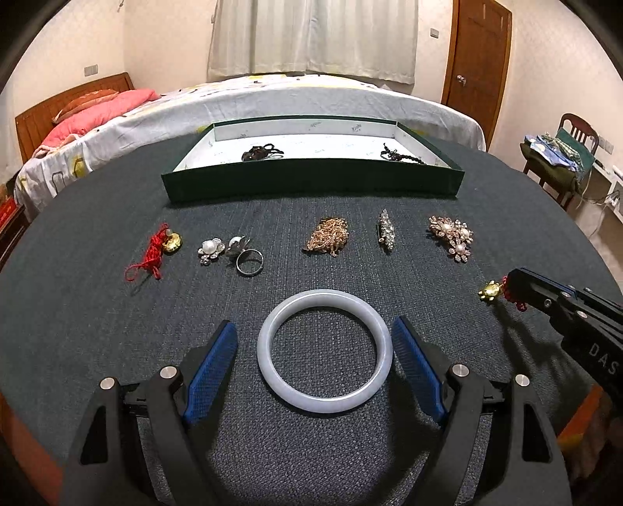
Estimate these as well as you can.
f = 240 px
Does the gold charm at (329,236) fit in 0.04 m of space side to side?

yes

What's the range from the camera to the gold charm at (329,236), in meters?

around 0.174 m

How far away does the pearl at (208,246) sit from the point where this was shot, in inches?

around 6.4 in

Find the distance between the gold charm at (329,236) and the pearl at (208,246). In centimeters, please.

around 8.9 cm

